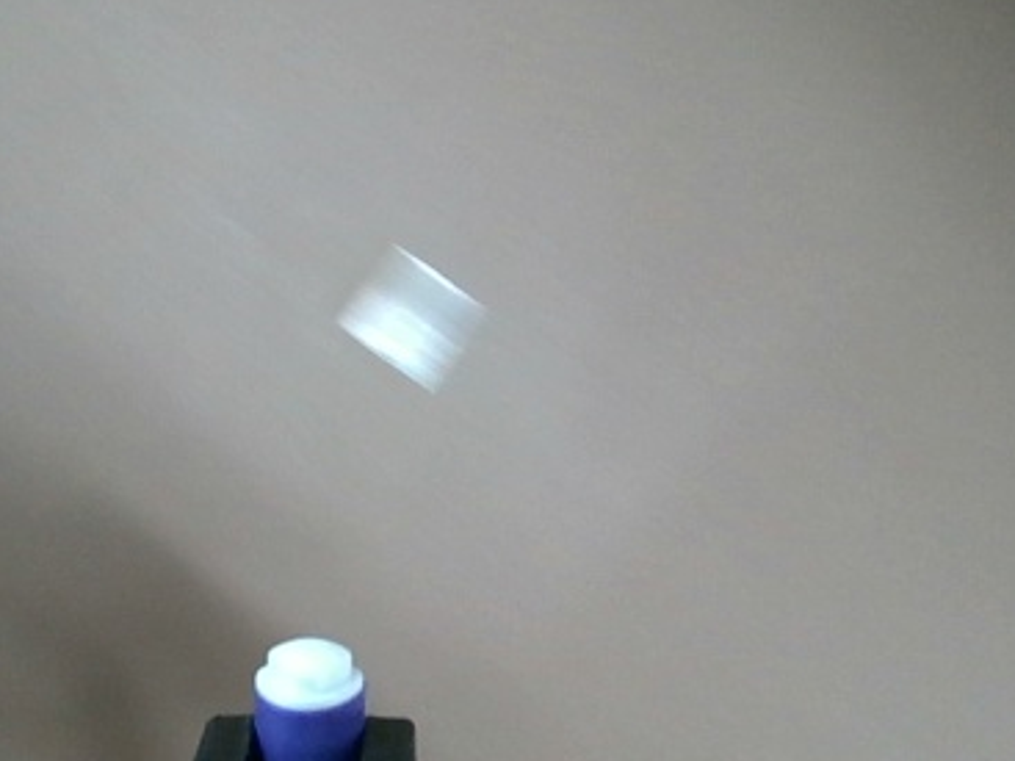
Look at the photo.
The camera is 0.306 meters above the work surface.
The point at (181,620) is 0.000 meters above the work surface.
